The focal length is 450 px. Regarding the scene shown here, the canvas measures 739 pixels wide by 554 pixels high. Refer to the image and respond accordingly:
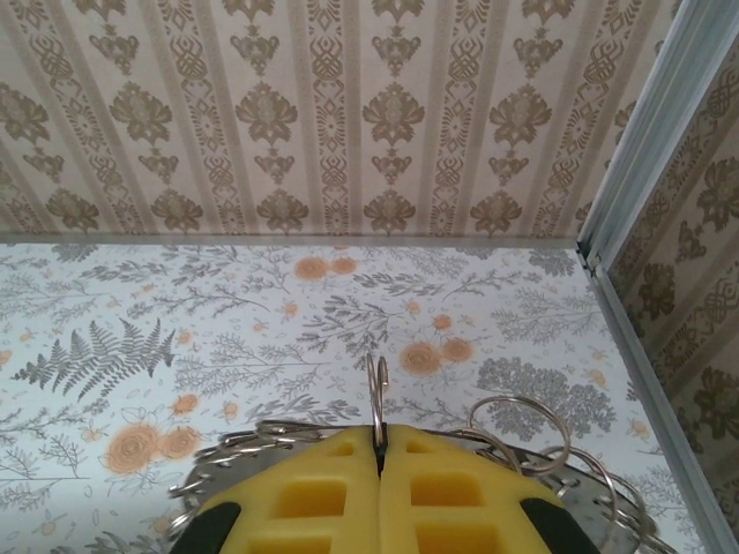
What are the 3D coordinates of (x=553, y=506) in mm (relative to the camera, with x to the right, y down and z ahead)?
(25, 31, 61)

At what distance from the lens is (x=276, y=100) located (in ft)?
1.612

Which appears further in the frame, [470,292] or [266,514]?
[470,292]

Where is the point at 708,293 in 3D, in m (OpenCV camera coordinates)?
(0.323, 0.016, 0.429)

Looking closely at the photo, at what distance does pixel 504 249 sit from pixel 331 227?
0.757 ft

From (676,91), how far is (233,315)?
20.57 inches

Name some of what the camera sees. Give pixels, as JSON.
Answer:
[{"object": "keyring", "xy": [378, 387]}]

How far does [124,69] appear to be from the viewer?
468mm

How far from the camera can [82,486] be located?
379 millimetres

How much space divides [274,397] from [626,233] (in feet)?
1.543

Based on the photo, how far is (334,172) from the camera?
0.557 metres

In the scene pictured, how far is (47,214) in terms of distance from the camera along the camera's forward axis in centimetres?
60.4

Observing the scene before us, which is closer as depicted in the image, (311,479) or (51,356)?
(311,479)

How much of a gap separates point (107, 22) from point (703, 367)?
2.207 feet

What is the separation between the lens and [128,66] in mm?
465

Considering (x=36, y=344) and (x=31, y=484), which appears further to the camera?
(x=36, y=344)

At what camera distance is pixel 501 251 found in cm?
58.4

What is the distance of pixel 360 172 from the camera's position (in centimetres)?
55.6
